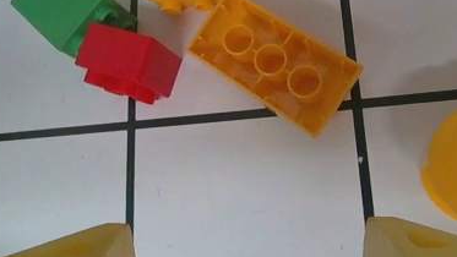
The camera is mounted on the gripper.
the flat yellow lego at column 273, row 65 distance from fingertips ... 10.4 centimetres
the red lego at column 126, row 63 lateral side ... Left
